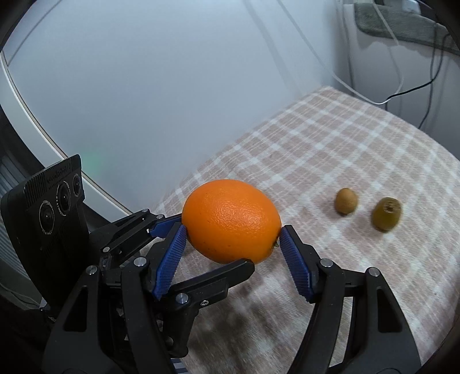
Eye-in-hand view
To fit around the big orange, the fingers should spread 0.068 m.
